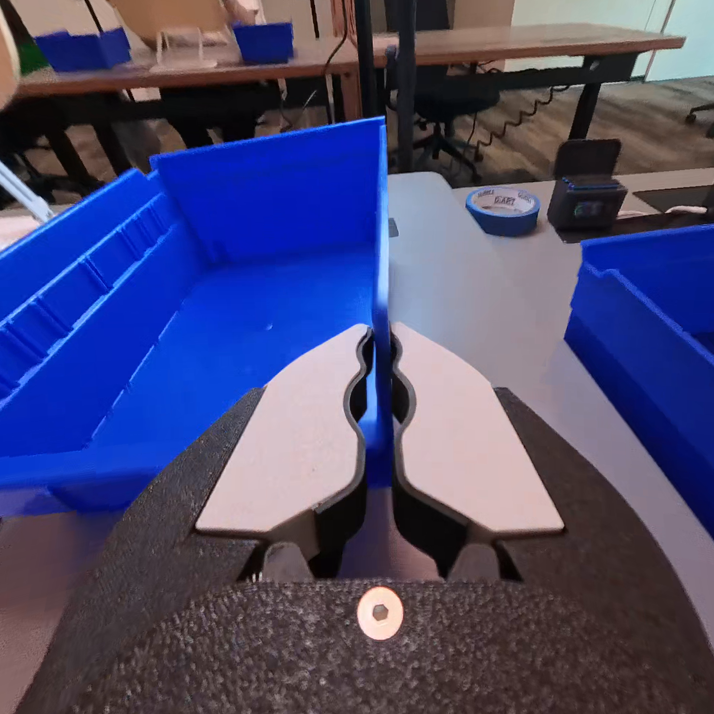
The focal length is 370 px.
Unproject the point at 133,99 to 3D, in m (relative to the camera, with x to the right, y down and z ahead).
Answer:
(-0.841, -0.979, 1.462)

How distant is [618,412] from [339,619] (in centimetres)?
26.9

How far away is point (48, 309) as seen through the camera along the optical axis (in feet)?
0.772

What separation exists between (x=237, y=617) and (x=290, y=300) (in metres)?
0.294

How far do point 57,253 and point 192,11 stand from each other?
1.625 meters

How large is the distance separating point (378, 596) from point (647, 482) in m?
0.219

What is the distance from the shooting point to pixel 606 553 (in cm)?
5.8

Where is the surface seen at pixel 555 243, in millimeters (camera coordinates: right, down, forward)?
(243, -139, 438)

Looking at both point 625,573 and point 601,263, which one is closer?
point 625,573

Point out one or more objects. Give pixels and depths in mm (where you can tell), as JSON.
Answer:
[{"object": "empty blue bin", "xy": [248, 340], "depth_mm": 297}, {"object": "blue tape roll", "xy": [503, 204]}, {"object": "black box", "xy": [586, 190], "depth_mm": 423}]

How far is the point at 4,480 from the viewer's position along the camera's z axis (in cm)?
15.6

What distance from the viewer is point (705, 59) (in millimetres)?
3836

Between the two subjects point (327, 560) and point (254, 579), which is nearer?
point (254, 579)

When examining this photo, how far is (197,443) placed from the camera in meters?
0.083

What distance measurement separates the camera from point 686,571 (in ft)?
0.552

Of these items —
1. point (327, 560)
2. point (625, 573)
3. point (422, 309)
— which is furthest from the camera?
point (422, 309)

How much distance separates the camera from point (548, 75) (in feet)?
4.692

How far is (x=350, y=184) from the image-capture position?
0.342 m
